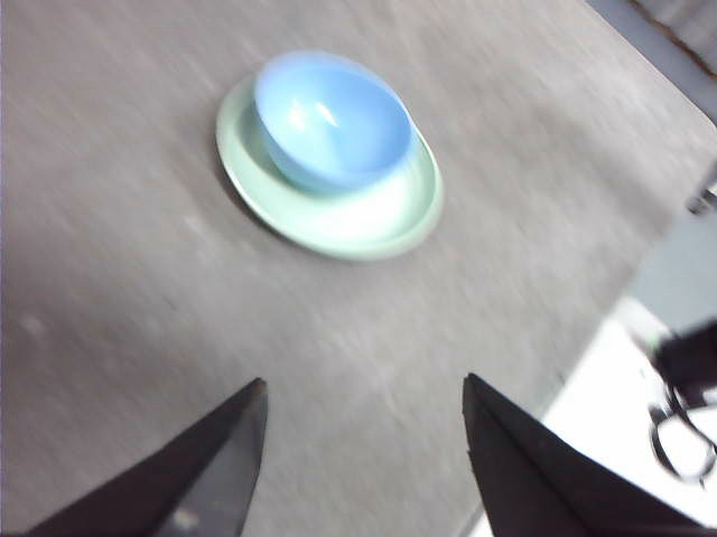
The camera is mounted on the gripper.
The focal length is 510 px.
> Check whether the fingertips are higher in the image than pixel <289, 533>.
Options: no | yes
yes
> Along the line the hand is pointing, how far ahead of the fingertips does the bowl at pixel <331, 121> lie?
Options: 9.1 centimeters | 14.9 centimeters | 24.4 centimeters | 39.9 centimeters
39.9 centimeters
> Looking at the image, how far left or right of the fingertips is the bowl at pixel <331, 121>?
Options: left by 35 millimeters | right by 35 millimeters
left by 35 millimeters
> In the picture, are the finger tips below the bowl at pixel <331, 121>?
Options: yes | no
yes
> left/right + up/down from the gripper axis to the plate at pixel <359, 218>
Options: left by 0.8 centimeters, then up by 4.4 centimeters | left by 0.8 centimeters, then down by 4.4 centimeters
left by 0.8 centimeters, then down by 4.4 centimeters
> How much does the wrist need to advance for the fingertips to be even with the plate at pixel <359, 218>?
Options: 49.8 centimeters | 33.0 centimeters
33.0 centimeters
